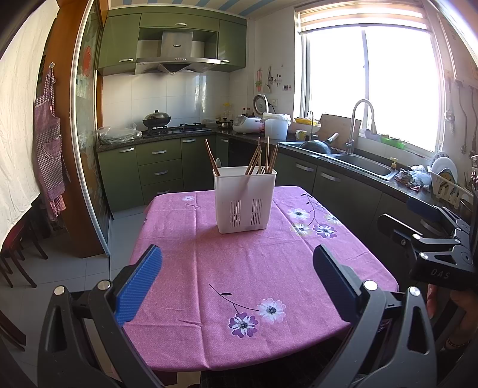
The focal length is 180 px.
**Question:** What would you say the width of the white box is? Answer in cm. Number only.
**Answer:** 13.7

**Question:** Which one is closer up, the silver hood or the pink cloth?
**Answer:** pink cloth

